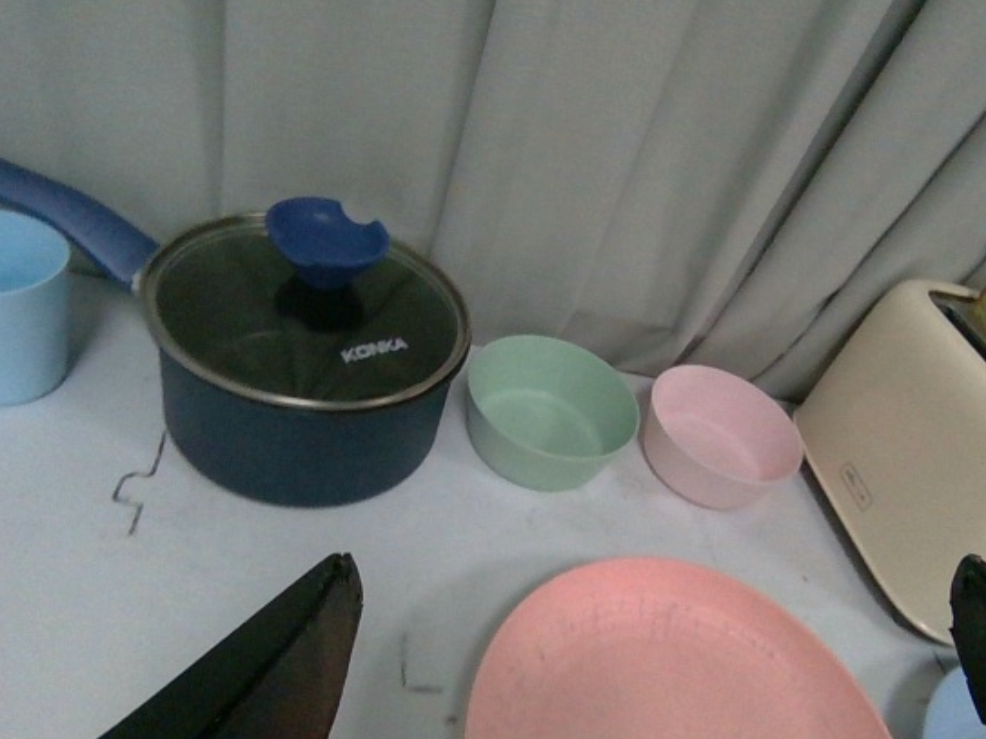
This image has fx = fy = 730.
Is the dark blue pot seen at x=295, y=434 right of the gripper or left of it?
left

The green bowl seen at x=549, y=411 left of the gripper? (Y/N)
Y

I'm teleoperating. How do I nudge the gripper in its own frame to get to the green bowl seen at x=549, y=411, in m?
left: 0.027, down: 0.196, forward: 0.378

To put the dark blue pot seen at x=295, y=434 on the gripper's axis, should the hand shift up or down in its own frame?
down

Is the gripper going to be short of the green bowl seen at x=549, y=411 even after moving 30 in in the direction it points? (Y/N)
N

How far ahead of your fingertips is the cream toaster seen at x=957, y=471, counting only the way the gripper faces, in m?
0.290

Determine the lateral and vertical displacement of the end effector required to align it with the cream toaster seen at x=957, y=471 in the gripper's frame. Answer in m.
right: 0.229, down: 0.189

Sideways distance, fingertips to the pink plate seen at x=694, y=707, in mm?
right: 54

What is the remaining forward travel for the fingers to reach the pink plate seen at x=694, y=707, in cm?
17.4

